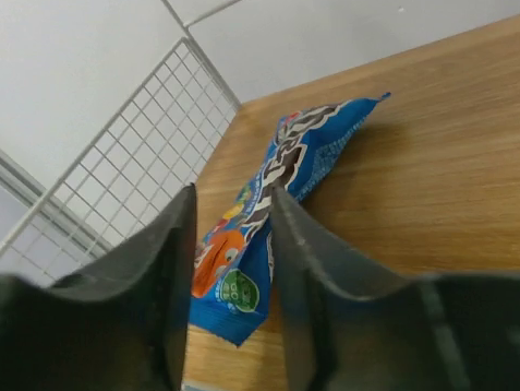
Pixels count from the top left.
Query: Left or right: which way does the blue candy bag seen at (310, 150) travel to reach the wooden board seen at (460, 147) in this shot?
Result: right
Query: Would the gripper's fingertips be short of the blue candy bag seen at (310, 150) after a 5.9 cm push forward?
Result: nope
